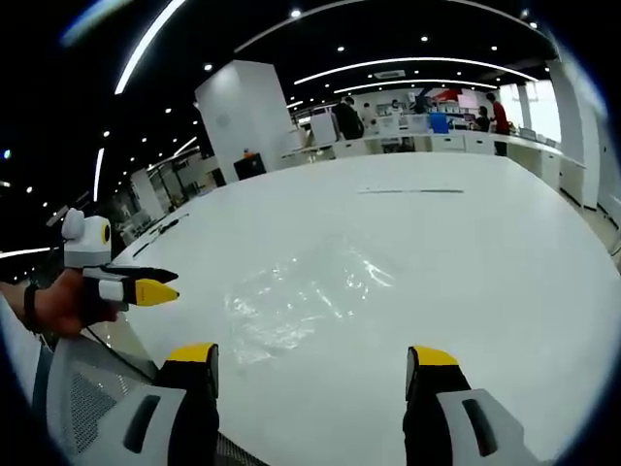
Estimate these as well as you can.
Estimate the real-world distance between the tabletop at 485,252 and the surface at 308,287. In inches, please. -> ~10.8 in
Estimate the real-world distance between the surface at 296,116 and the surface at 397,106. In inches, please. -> ~111.1 in
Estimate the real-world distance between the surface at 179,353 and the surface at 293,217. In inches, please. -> ~17.7 in
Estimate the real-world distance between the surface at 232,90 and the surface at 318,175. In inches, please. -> ~86.0 in
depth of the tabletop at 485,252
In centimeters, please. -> It's 22.2 cm away.
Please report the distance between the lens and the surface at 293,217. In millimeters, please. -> I'd say 508 mm.
